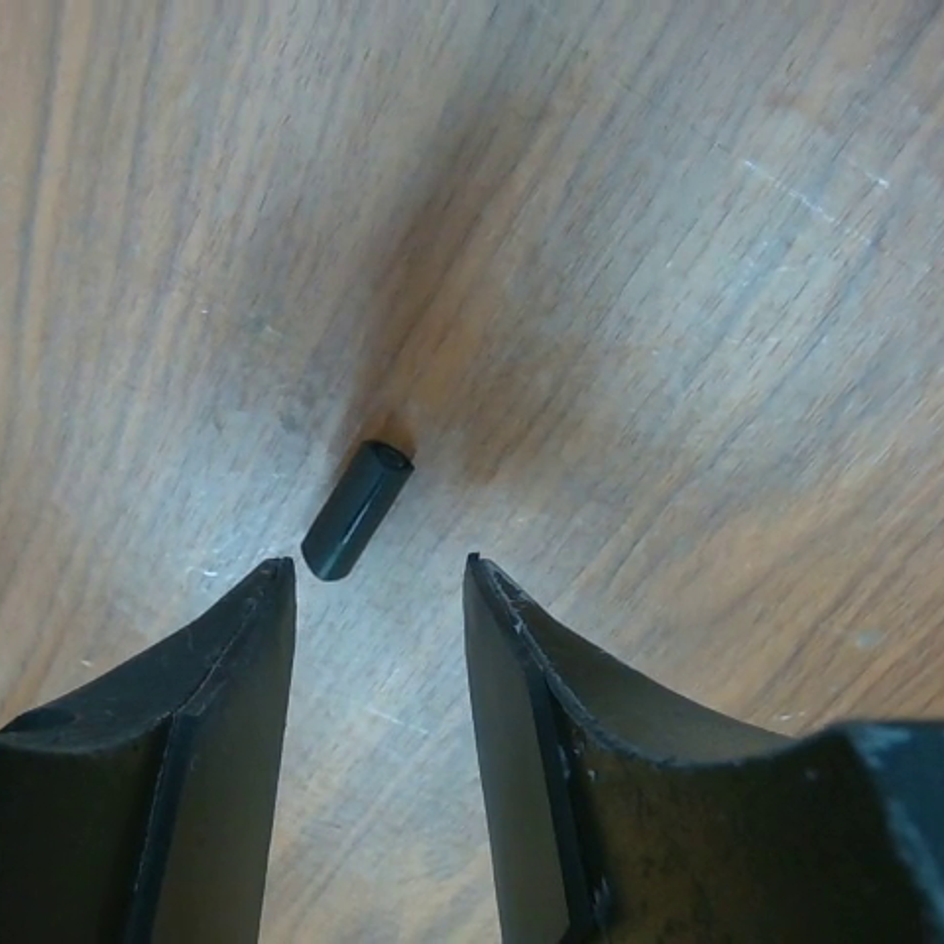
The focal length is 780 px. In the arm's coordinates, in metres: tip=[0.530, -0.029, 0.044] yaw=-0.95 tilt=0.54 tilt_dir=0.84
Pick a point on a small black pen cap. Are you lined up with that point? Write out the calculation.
Small black pen cap: pixel (358, 508)
Where the gripper would land: (392, 527)
Offset right in the image ≈ -0.006 m
Offset up in the image ≈ 0.008 m
Image right, in the arm's axes = (cos(yaw), sin(yaw)) = (cos(-0.95), sin(-0.95)) = (0.582, -0.813)
Image up, in the arm's axes = (-sin(yaw), cos(yaw)) = (0.813, 0.582)
Move = offset right · image right + offset up · image up = -0.006 · (0.582, -0.813) + 0.008 · (0.813, 0.582) = (0.003, 0.010) m
New position = tip + move = (0.530, -0.029) + (0.003, 0.010) = (0.533, -0.019) m
Distance to move = √(0.003² + 0.010²) = 0.010 m
Lined up (within 0.02 m)? 0.010 < 0.02, so yes
